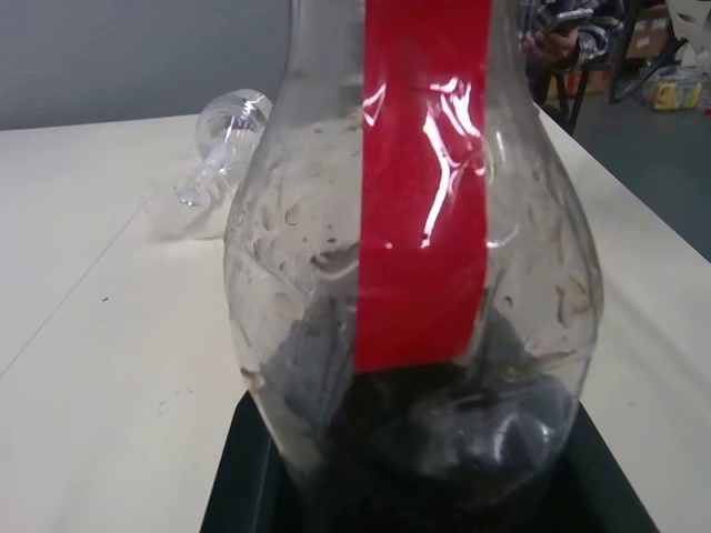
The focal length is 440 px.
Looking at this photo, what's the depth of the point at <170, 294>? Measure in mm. 287 mm
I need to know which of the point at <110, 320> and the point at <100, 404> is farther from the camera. the point at <110, 320>
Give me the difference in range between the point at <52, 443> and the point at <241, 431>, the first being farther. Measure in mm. 131 mm
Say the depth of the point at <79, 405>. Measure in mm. 216 mm
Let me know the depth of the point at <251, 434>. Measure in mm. 66 mm
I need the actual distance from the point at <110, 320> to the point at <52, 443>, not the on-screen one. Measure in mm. 88 mm
